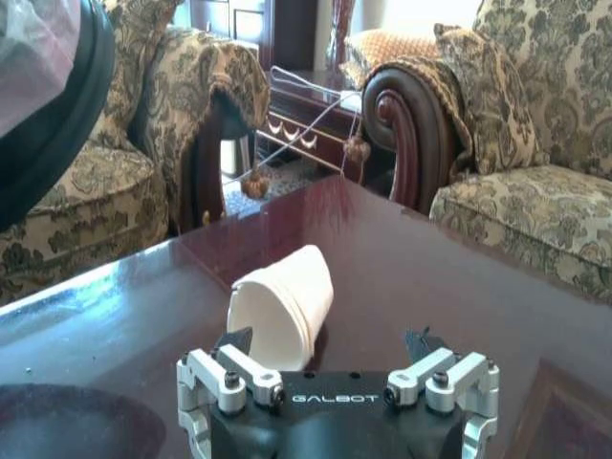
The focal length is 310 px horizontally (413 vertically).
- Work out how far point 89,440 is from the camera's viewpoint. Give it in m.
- 0.223 m
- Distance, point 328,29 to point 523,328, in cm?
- 216.1 cm
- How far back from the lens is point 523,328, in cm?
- 37.2 cm
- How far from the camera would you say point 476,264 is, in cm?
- 47.5 cm
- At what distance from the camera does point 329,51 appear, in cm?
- 195.7 cm
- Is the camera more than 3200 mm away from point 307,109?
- no
